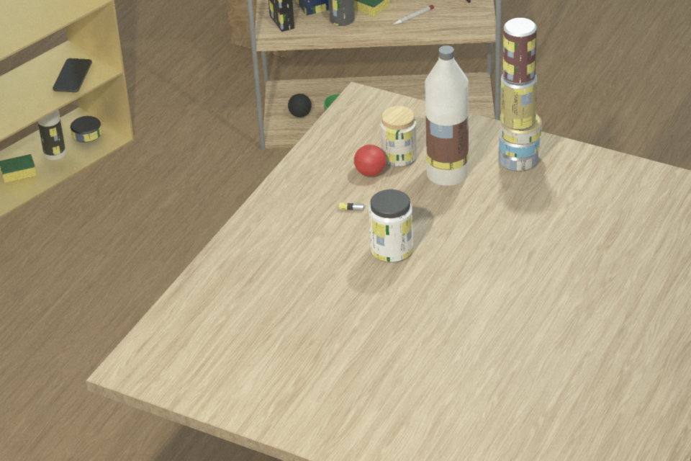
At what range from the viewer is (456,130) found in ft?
12.323

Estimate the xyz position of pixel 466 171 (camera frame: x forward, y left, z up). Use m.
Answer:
(3.844, -0.253, 0.125)

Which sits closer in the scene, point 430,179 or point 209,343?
point 209,343

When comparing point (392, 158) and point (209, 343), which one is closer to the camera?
point (209, 343)

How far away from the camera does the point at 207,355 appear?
346.7 centimetres

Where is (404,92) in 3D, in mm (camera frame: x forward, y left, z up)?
(5170, -168, 389)

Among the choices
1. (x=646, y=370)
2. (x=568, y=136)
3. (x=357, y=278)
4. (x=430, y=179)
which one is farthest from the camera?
(x=568, y=136)

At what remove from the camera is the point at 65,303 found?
178.98 inches

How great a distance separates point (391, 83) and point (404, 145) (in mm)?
1370

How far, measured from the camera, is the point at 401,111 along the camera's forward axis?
386.4cm

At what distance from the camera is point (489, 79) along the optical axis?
5.201 m

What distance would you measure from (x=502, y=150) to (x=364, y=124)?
33.9cm

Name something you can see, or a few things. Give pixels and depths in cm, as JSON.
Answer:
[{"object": "bottle", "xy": [447, 121], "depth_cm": 373.7}, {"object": "can", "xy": [520, 50], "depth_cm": 368.6}]

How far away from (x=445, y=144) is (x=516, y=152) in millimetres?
163

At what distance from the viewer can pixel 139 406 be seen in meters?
3.398

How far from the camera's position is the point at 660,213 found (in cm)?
373.8

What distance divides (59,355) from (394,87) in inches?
52.95

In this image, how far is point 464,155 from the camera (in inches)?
150.08
